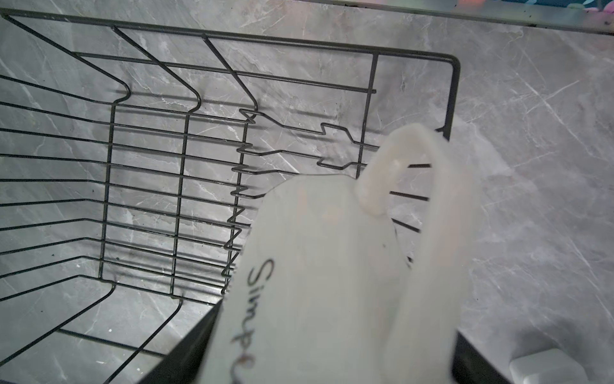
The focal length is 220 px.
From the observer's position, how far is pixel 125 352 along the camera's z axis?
322 millimetres

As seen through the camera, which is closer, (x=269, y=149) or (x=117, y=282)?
(x=269, y=149)

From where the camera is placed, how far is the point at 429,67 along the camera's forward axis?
0.27 meters

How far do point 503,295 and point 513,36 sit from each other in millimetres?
298

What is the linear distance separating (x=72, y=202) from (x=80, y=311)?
0.15 meters

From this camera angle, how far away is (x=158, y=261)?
1.016 ft

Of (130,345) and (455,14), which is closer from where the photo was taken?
(455,14)

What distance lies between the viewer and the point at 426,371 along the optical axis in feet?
0.17

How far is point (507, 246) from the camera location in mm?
269

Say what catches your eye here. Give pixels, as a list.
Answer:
- mug (332, 266)

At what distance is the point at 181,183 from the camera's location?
0.30 m

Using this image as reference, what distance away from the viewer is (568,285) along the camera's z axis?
264mm

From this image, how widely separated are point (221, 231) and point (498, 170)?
1.199ft

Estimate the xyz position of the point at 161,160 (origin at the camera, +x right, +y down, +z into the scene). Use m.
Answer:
(-0.226, -0.032, 0.302)

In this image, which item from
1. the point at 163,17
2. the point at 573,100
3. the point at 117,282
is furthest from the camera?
the point at 117,282

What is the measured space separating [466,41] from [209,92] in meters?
0.33

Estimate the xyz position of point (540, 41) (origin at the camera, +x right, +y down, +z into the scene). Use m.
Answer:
(0.260, -0.161, 0.256)

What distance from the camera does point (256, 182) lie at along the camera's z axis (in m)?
0.29
